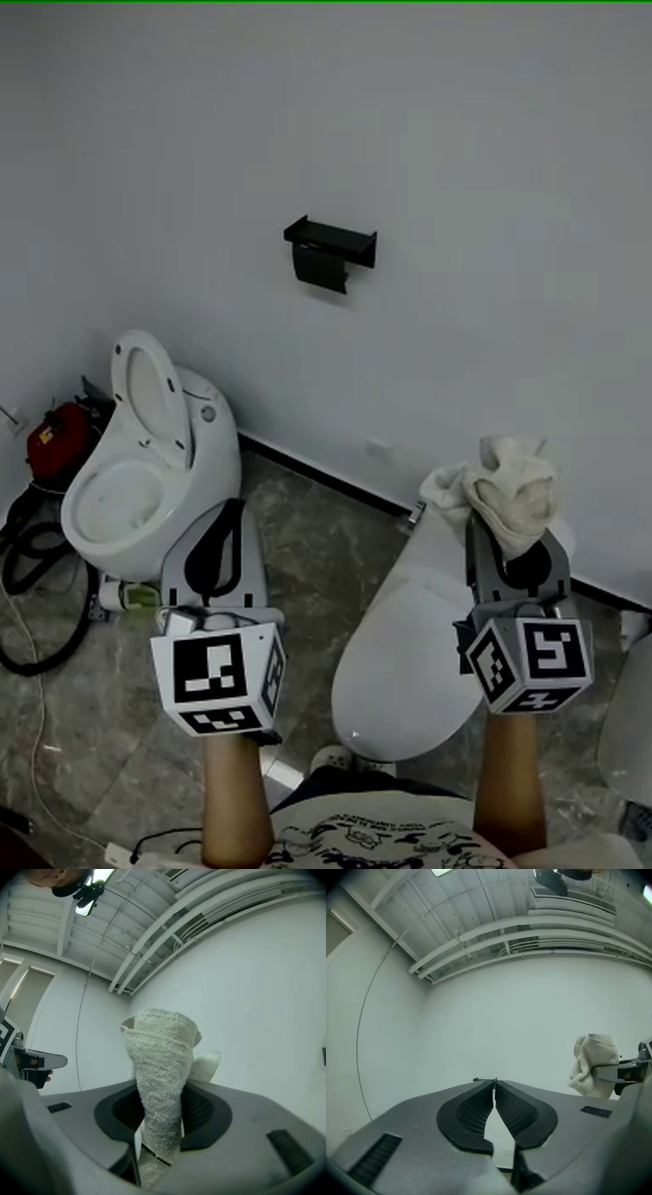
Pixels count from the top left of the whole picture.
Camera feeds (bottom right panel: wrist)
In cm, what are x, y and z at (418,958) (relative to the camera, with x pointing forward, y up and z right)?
(117.4, 123.8, -119.4)

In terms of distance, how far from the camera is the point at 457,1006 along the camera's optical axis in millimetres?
1251

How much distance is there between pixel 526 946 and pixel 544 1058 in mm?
1475

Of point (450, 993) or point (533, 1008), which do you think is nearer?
point (533, 1008)

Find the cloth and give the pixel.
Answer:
[594,1064]

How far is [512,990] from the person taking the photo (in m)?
1.044

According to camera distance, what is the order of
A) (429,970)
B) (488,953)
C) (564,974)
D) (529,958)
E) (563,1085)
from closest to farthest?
(563,1085), (564,974), (529,958), (429,970), (488,953)

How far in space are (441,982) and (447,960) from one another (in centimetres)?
55.3

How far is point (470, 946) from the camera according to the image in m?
1.001

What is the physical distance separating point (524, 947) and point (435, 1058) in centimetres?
198.3

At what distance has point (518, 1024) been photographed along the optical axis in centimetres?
91.3

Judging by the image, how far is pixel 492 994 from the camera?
111.7 centimetres

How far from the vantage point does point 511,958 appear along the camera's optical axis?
1.221 meters

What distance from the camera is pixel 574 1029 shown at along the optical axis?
718 mm

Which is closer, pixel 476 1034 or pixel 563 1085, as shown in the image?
pixel 563 1085

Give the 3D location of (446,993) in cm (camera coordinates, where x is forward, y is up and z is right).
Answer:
(143.4, 63.2, -68.8)

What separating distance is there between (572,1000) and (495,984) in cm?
90.9

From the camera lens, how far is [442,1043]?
116.3cm
